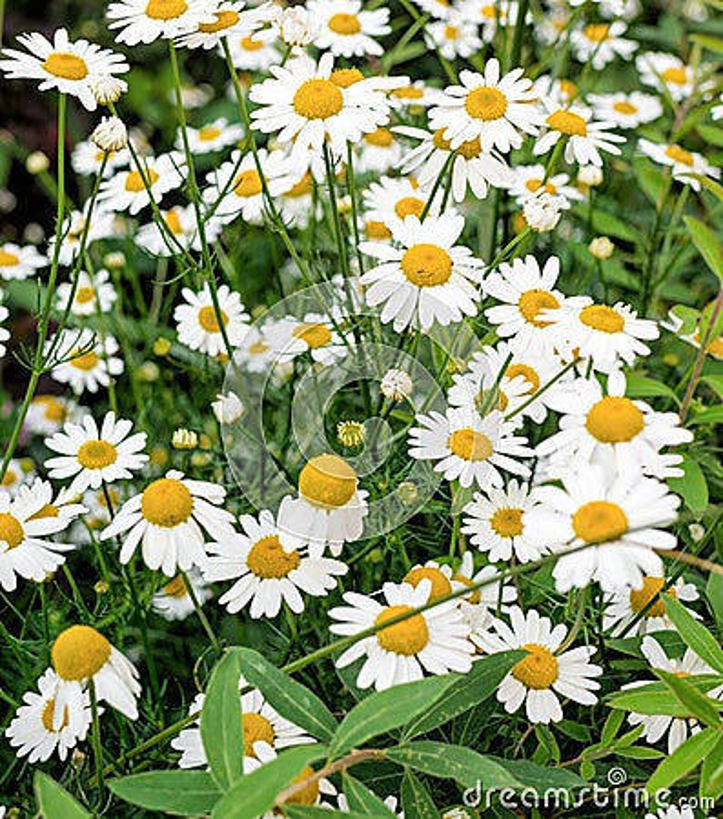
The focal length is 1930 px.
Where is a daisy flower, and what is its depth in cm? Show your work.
Position in the image: (603, 528)
Opposite edges: (527, 523), (674, 535)
Span in the image = √((674 − 527)² + (535 − 523)²) = 147 px
True span ≈ 2.2 cm
Depth = focal length × true span / span in the image = 1930 × 2.2 / 147 = 28.9 cm
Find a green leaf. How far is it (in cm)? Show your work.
Position in the image: (223, 723)
Opposite edges: (224, 656), (224, 788)
Span in the image = 788 − 656 = 132 px
True span ≈ 1.9 cm
Depth = focal length × true span / span in the image = 1930 × 1.9 / 132 = 27.8 cm
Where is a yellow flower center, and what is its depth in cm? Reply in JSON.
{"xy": [614, 421], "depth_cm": 30.1}
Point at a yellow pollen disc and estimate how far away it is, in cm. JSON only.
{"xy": [79, 652], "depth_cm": 30.3}
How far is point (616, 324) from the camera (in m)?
0.325
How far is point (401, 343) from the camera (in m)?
0.367
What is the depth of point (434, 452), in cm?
33.7
